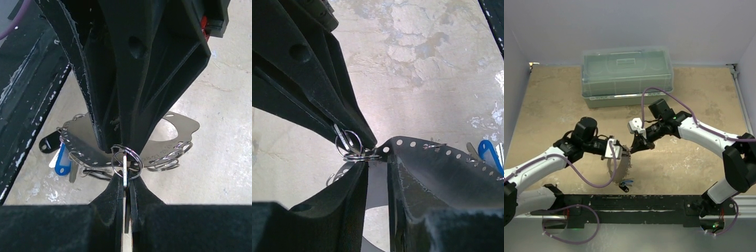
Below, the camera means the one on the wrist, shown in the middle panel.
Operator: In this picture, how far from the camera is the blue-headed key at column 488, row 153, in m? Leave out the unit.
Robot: 0.244
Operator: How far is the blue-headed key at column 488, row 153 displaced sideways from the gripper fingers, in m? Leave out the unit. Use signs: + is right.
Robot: 0.105
